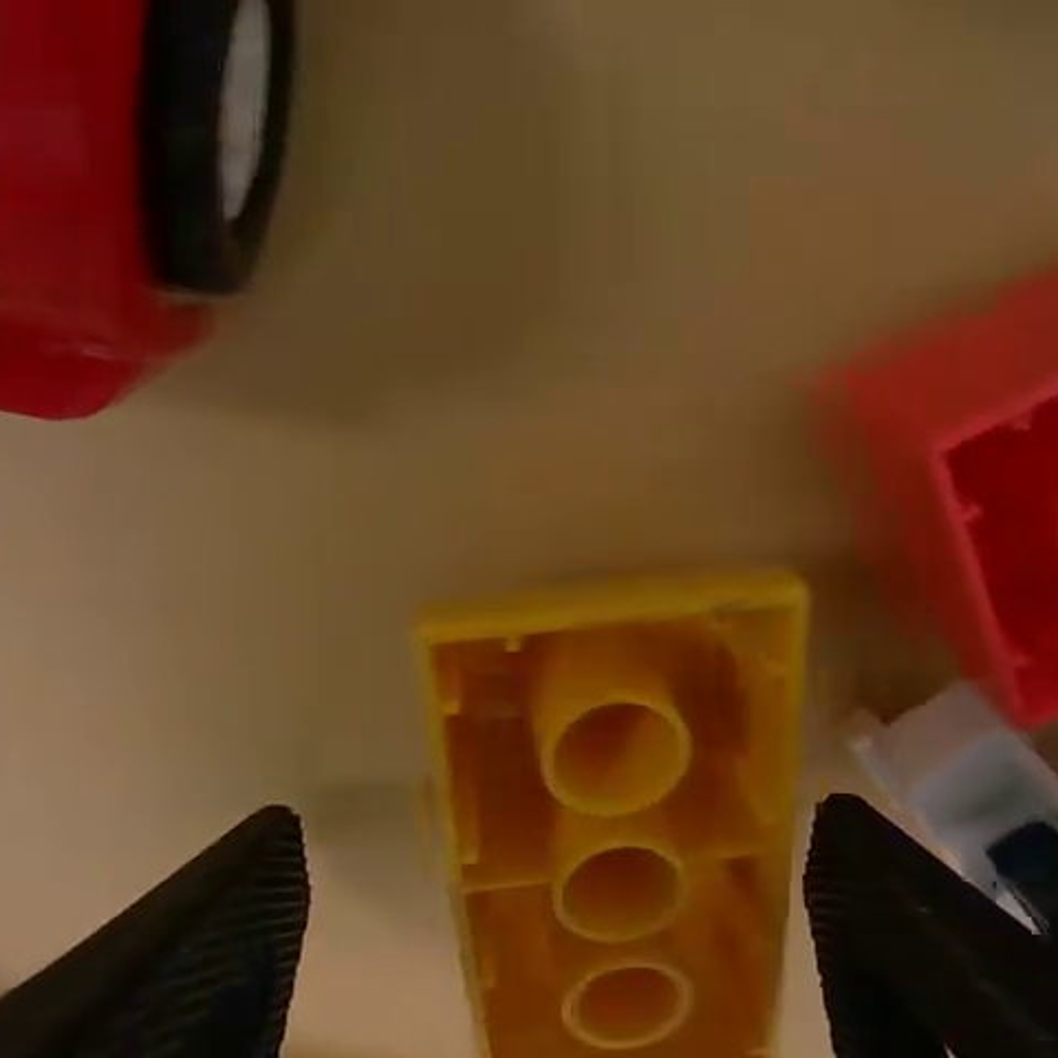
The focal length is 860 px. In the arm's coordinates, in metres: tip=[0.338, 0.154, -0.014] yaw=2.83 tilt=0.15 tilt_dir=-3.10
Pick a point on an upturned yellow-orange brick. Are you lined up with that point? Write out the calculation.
Upturned yellow-orange brick: pixel (620, 900)
Where the gripper would land: (561, 849)
Gap right in the image ≈ 0.004 m
Gap up in the image ≈ 0.002 m
Image right, in the arm's axes = (cos(yaw), sin(yaw)) = (cos(2.83), sin(2.83)) = (-0.952, 0.307)
Image up, in the arm's axes = (-sin(yaw), cos(yaw)) = (-0.307, -0.952)
Move = gap right × image right + gap up × image up = 0.004 × (-0.952, 0.307) + 0.002 × (-0.307, -0.952) = (-0.004, -0.001) m
New position = tip + move = (0.338, 0.154) + (-0.004, -0.001) = (0.334, 0.153) m
Length of the move = √((-0.004)² + (-0.001)²) = 0.004 m
Lined up (within 0.02 m)? 0.004 < 0.02, so yes
